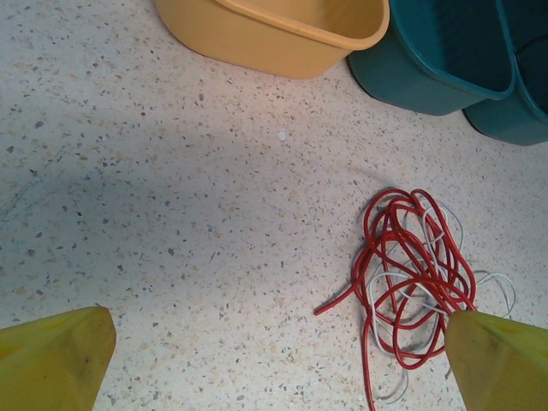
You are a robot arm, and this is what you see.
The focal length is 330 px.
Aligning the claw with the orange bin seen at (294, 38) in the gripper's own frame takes 0.008 m right and 0.071 m up.
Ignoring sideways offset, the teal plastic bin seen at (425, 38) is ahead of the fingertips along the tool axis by 0.348 m.
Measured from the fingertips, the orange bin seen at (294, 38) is 0.175 m away.
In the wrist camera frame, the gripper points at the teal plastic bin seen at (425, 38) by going up.
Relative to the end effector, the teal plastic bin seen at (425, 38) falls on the right.
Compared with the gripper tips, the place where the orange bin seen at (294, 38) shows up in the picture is higher.
